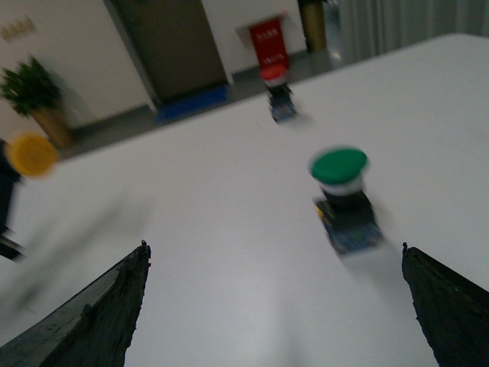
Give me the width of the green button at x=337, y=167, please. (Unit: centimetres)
3.6
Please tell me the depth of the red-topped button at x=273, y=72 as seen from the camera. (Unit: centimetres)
44.4
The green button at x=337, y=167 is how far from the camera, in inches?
7.8
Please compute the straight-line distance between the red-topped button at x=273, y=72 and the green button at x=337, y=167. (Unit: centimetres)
29.1
